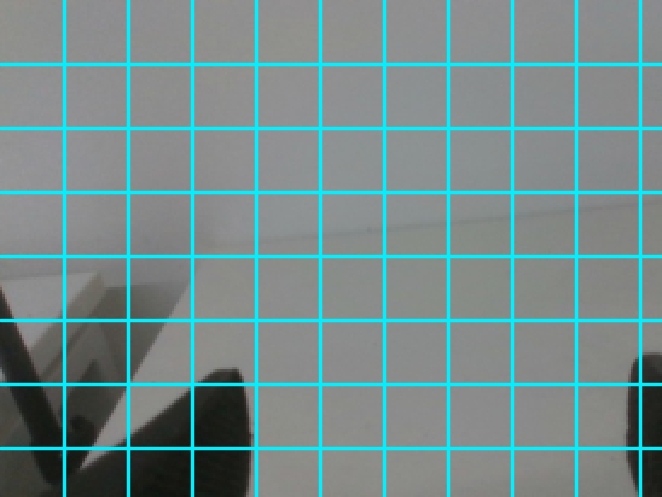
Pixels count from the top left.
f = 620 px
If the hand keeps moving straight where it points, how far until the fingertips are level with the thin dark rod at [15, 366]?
27.3 centimetres
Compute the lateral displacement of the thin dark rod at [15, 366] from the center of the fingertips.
28.3 centimetres to the left
